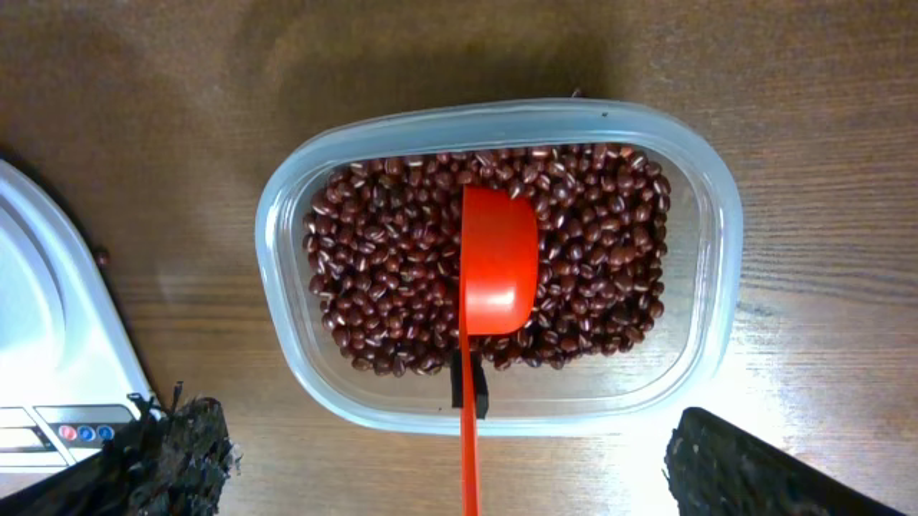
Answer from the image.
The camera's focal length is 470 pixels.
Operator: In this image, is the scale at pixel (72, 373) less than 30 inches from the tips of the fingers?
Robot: Yes
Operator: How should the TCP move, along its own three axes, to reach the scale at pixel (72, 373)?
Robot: Left 223 millimeters, down 101 millimeters, forward 142 millimeters
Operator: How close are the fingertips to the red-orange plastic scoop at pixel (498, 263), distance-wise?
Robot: 79 millimeters
